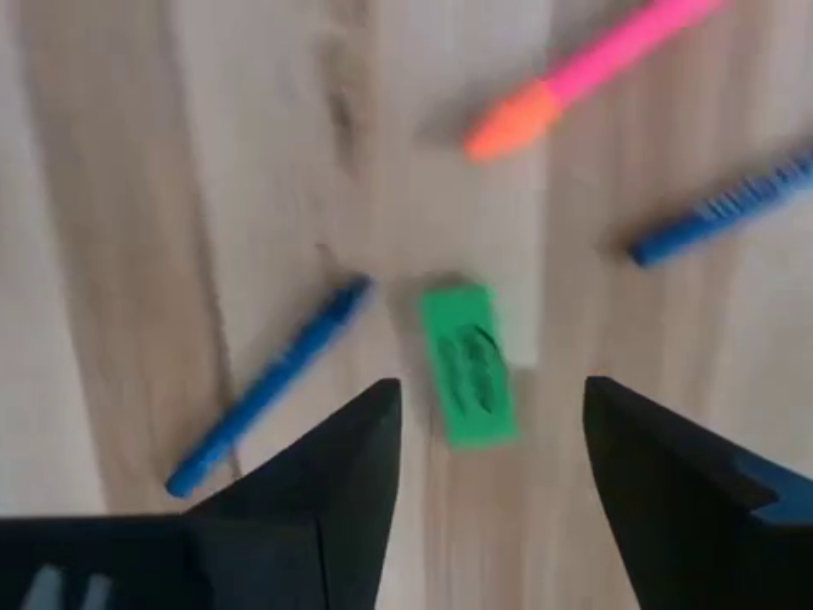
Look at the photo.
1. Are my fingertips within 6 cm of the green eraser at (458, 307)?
Yep.
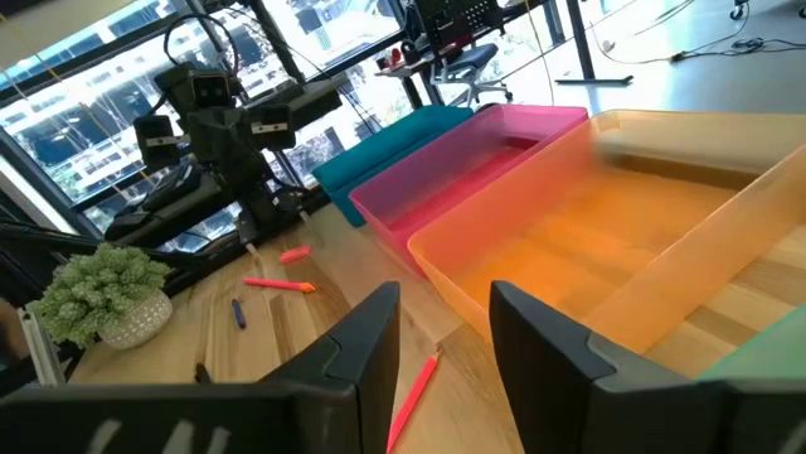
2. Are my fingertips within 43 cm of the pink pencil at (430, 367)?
Yep.
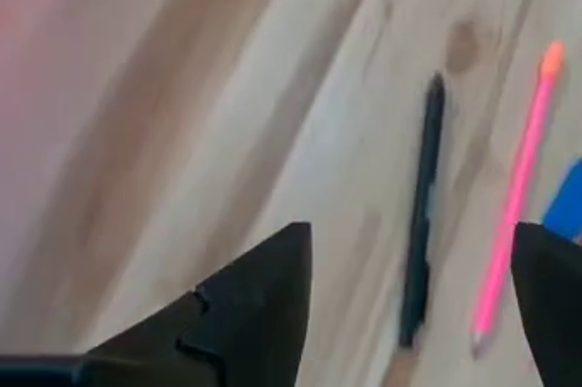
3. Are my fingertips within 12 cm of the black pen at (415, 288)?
Nope.
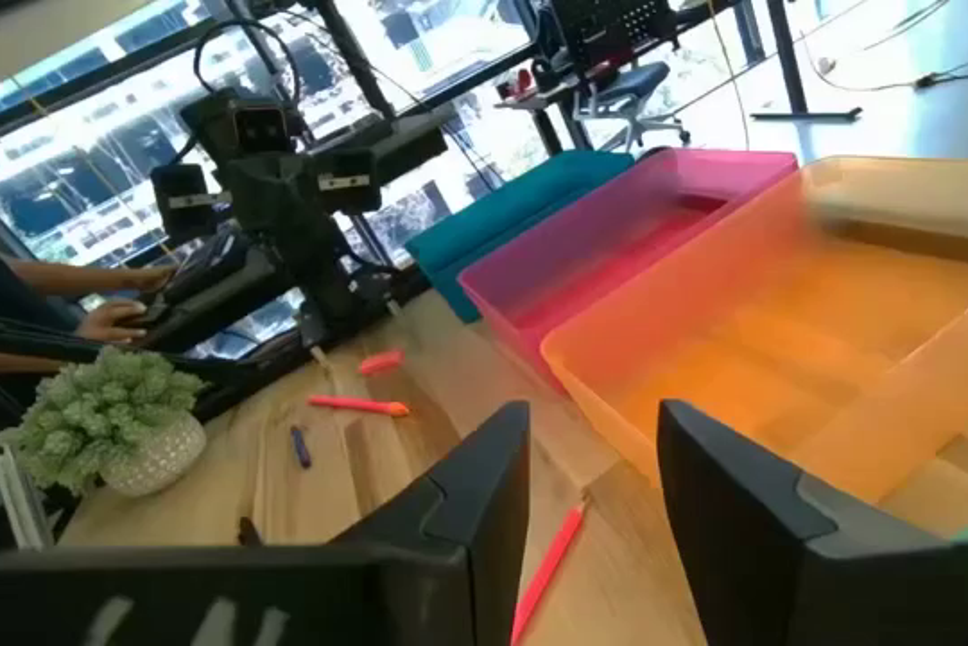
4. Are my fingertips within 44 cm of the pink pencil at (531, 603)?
Yep.
